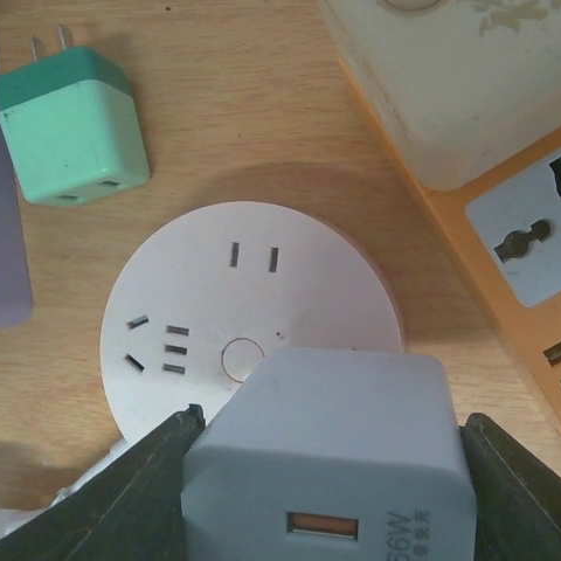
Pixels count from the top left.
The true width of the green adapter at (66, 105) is 4.5 cm.
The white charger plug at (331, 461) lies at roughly 7.3 cm from the camera.
